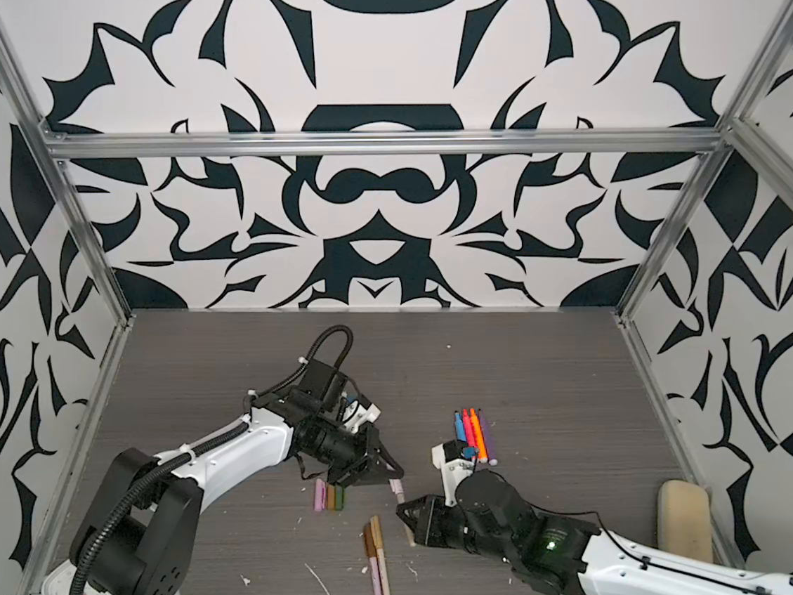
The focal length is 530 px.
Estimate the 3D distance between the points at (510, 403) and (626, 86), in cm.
58.9
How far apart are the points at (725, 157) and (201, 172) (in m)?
0.957
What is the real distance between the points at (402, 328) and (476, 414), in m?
0.322
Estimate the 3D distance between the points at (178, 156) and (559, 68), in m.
0.681
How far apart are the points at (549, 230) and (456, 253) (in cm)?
19.7
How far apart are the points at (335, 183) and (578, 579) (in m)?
0.793
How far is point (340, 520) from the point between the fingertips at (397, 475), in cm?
15.2
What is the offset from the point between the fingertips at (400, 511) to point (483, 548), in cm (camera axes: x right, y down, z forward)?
8.9, 0.7, -14.3
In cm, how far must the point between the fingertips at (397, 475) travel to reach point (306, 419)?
23.6
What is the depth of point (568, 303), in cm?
126.5
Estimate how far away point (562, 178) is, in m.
1.031
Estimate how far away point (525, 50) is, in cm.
85.2
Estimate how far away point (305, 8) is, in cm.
79.5
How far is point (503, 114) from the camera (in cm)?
93.2
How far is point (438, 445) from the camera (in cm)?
76.2
